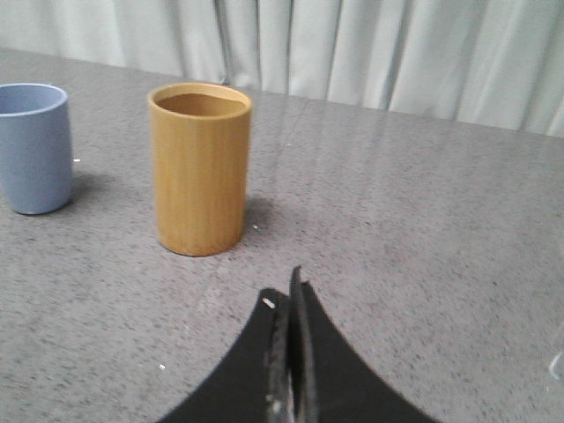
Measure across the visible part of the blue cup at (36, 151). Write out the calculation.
Actual size ≈ 12.1 cm
Edge pixels: (36, 84), (36, 213)
Apparent size = 213 − 84 = 129 px
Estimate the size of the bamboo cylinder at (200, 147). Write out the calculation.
Actual size ≈ 14.9 cm
Edge pixels: (200, 83), (200, 255)
Apparent size = 255 − 83 = 172 px
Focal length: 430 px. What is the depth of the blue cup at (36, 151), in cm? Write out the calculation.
Distance from the camera = focal length × actual size ÷ apparent size = 430 × 12.1 ÷ 129 = 40.3 cm
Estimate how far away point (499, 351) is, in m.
0.321
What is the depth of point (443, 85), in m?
0.712
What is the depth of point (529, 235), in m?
0.457
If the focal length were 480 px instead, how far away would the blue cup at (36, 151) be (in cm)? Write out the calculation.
Distance from the camera = focal length × actual size ÷ apparent size = 480 × 12.1 ÷ 129 = 45.0 cm
